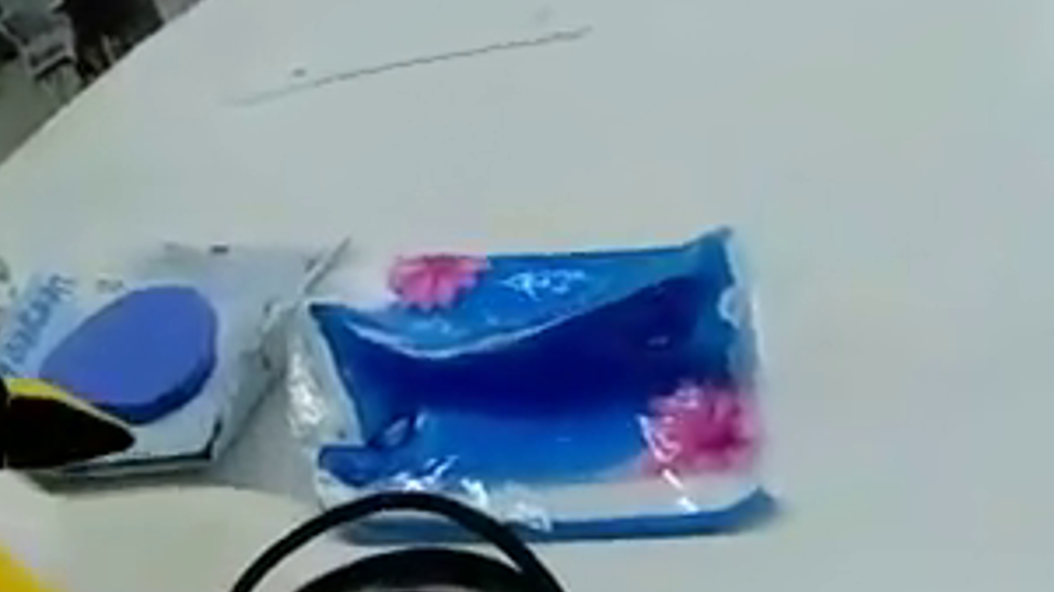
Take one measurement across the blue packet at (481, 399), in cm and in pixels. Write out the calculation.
True size: about 13.4 cm
Opposite edges: (296, 413), (753, 379)
Size in pixels = sqrt((753 - 296)^2 + (413 - 379)^2) = 458 px
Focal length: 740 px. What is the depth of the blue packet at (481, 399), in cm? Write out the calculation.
Distance = focal length * true size / size in pixels = 740 * 13.4 / 458 = 21.7 cm
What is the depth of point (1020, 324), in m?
0.195
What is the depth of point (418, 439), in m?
0.216
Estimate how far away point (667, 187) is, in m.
0.291
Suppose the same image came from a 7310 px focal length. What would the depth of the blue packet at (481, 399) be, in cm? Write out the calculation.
Distance = focal length * true size / size in pixels = 7310 * 13.4 / 458 = 213.9 cm
